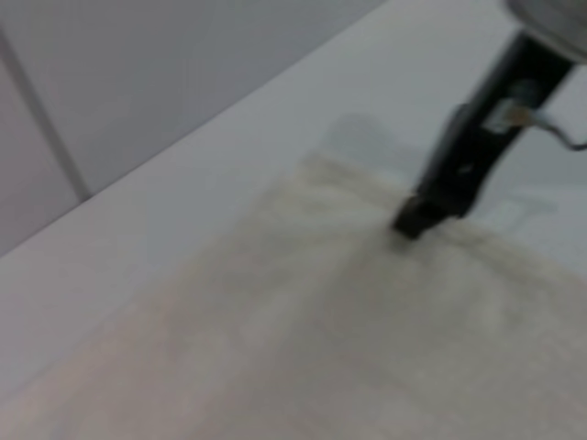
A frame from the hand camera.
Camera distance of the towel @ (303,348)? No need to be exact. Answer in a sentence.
The range from the camera to the towel @ (303,348) is 32 centimeters.
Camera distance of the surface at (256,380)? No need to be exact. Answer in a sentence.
The range from the camera to the surface at (256,380) is 31 centimeters.
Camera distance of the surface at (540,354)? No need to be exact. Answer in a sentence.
The range from the camera to the surface at (540,354) is 31 centimeters.
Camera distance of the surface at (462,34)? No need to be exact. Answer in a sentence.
The range from the camera to the surface at (462,34) is 56 centimeters.
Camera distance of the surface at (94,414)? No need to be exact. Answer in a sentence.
The range from the camera to the surface at (94,414) is 31 centimeters.
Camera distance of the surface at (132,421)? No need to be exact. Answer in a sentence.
The range from the camera to the surface at (132,421) is 31 centimeters.
